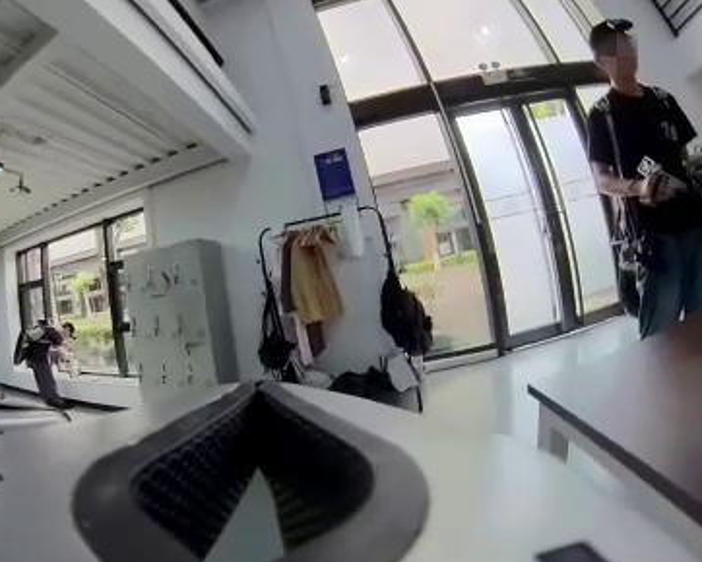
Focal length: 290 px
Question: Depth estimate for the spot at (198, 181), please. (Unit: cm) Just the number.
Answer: 256.4

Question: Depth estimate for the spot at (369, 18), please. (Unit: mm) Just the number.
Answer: 2658

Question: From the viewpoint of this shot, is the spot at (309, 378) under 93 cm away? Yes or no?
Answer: no

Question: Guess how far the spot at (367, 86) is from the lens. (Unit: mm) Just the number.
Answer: 2713

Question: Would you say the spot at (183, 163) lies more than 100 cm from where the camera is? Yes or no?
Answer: yes

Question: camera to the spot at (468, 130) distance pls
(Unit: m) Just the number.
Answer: 2.760

